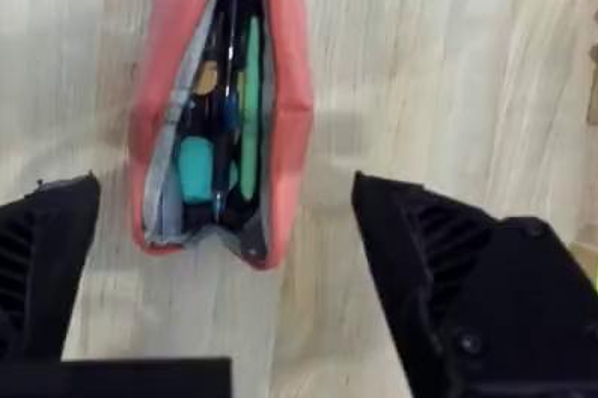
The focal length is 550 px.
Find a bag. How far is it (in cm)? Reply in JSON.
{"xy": [222, 115], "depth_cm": 33.2}
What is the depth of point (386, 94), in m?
0.37
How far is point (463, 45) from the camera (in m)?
0.37
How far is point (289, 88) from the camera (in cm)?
28.6
